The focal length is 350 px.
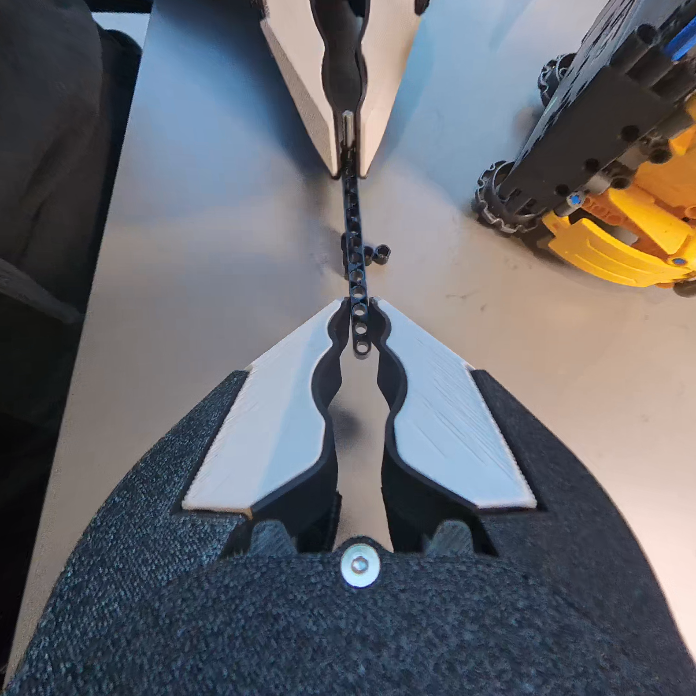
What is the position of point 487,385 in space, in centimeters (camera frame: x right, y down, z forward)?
(3.6, 1.0, 8.9)

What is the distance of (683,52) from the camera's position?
0.273 ft

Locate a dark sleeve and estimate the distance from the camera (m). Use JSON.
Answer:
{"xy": [20, 142], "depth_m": 0.146}

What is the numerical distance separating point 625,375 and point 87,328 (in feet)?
0.843

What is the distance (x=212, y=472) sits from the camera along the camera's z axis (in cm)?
7.1

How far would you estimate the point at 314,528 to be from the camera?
0.151 m

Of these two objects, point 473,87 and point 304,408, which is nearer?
point 304,408

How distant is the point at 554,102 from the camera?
0.458 ft

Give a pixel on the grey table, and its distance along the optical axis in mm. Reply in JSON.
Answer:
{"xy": [225, 205], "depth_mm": 181}

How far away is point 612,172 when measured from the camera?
126 millimetres

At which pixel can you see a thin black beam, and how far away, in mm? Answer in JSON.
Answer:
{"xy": [356, 261], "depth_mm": 157}

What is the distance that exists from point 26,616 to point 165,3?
0.308 metres

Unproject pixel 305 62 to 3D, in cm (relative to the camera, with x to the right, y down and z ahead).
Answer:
(-1.7, -11.8, 14.4)

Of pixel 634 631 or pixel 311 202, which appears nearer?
pixel 634 631

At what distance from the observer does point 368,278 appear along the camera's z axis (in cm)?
17.7

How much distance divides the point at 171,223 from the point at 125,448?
0.106 metres

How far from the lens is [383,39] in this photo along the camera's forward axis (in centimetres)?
14.1

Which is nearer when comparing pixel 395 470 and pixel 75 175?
pixel 395 470

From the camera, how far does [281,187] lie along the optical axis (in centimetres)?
18.5

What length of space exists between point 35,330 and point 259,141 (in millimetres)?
138

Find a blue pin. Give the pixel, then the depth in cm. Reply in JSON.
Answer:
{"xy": [692, 32], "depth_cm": 7.9}
